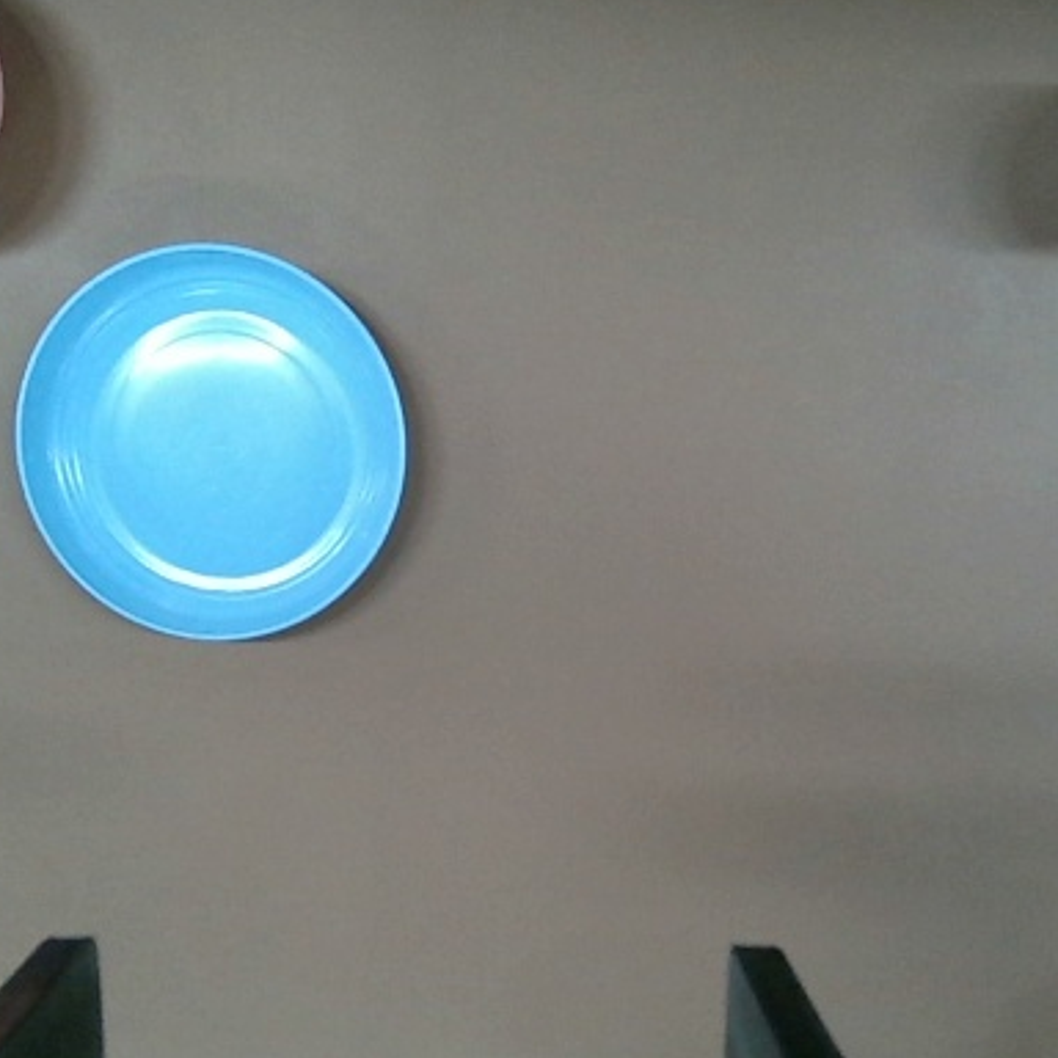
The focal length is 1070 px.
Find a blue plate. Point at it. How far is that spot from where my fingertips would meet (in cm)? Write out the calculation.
Where the fingertips would meet: at (424, 971), depth ≈ 16.4 cm
Blue plate: at (208, 411), depth ≈ 54.6 cm
Ahead = object depth - fingertip depth = 54.6 - 16.4 = 38.2 cm
Right of the fingertips ≈ -13.6 cm
Down from the fingertips ≈ -14.7 cm
Distance = sqrt(ahead^2 + right^2 + down^2) = sqrt(38.2^2 + (-13.6)^2 + (-14.7)^2) = 43.1 cm
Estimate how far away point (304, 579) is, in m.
0.551
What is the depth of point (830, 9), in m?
0.510
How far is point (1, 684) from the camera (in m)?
0.579
